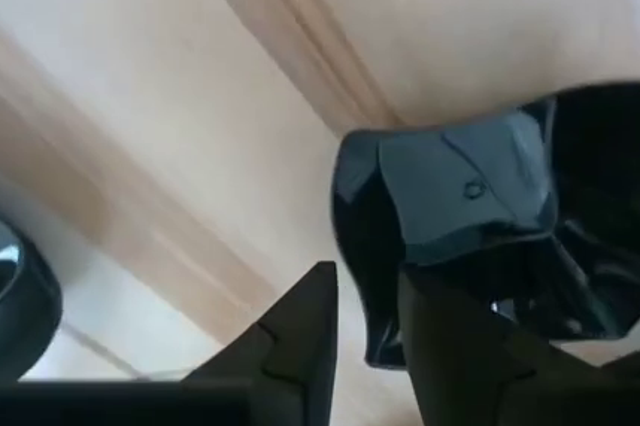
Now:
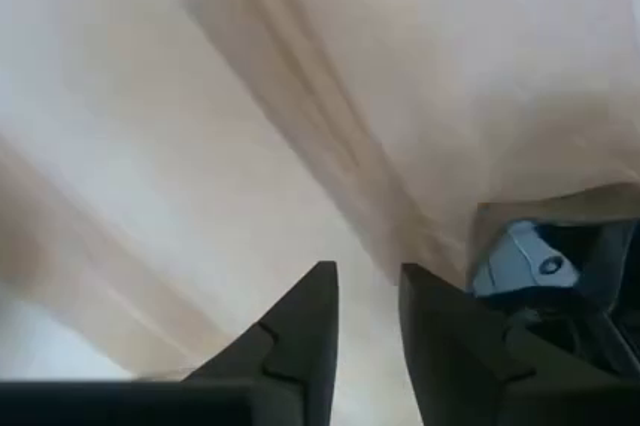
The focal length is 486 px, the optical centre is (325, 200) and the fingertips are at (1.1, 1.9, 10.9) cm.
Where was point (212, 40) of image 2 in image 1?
[240, 17]
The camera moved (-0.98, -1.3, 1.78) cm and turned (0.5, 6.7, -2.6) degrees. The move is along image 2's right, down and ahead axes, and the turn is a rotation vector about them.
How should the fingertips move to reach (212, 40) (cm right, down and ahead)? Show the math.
Match in image 1: (240, 17)
Lens distortion: small
Without the rotation = (240, 17) rotated by (-0.5, -6.7, 2.6) degrees = (189, 12)
Shift in y = 12 - 40 = -28 px
Pixels from centre = 12 - 200 = -188 px
Depth = (focal length * move down - pixels from centre * move ahead) / shift = (486 * (-1.3) - (-188) * 1.78) / (-28) = (-631.8 - (-334.64)) / (-28) = -297.16 / (-28) = 10.6 cm
Right of the camera = (x - centre x) * depth / focal length = (212 - 325) * 10.6 / 486 = -2.5 cm
Down from the camera = (y - centre y) * depth / focal length = (40 - 200) * 10.6 / 486 = -3.5 cm
From the fingertips = (right, down, depth) - fingertips = (-2.5, -3.5, 10.6) - (1.1, 1.9, 10.9) = (-3.6, -5.4, -0.3) cm
Is that point where the fingertips would close? no
